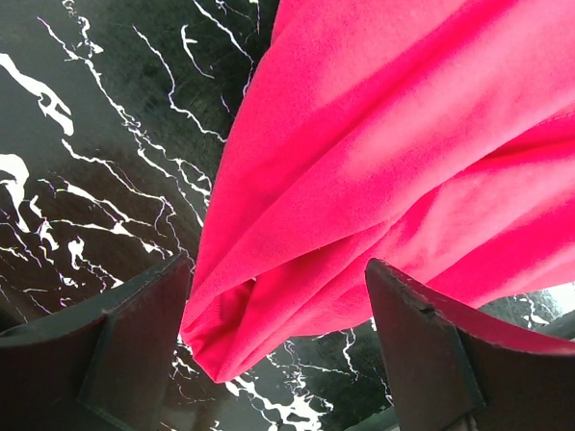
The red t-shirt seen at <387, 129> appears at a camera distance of 151 millimeters.
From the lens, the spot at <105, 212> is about 223 millimeters away.
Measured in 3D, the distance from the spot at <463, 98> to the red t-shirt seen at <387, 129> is 32 millimeters.
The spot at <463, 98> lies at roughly 149 millimeters from the camera.
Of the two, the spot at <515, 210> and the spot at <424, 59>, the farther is the spot at <515, 210>.
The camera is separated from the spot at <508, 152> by 177 millimeters.
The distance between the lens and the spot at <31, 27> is 188 millimeters.
